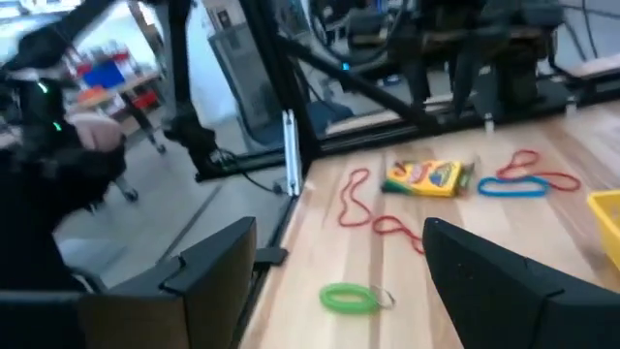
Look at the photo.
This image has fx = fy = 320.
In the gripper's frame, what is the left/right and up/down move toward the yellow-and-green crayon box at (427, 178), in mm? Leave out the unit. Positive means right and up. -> 148, -98
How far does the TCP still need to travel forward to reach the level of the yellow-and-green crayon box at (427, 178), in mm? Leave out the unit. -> 301
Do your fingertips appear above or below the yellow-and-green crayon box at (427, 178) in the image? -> Below.
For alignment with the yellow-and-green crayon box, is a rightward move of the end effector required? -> Yes.
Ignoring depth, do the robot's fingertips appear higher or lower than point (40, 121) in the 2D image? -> Lower.
